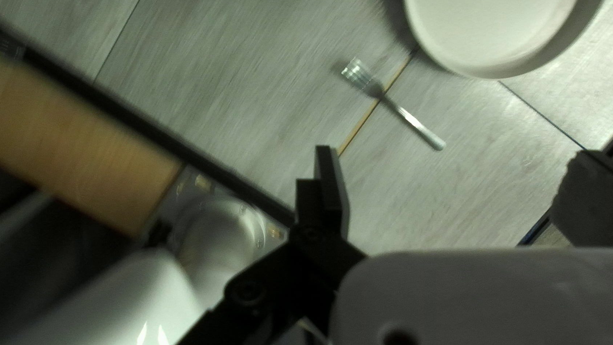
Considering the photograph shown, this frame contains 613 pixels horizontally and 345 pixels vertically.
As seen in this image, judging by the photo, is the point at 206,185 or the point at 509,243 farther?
the point at 509,243

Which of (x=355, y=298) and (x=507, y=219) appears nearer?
(x=355, y=298)

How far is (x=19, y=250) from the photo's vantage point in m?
0.658

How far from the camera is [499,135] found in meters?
0.550

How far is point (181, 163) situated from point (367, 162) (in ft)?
0.826

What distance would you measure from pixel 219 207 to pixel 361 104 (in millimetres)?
230

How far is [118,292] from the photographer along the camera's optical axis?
0.253m

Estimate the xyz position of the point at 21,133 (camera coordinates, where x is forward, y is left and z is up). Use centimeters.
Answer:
(48.6, 36.7, 5.0)

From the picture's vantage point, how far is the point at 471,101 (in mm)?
532

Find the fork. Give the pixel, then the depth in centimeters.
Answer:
(392, 104), 52.2 centimeters

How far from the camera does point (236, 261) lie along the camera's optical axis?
409 mm

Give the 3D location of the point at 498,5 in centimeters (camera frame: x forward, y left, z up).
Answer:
(49.4, -23.7, 20.7)

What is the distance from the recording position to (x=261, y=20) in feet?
1.557

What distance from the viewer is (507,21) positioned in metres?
0.501

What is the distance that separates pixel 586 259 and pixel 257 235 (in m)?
0.454

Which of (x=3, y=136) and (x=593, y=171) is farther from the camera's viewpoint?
(x=3, y=136)

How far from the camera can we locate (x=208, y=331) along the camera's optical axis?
3.48 inches

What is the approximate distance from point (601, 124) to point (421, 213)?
0.273m
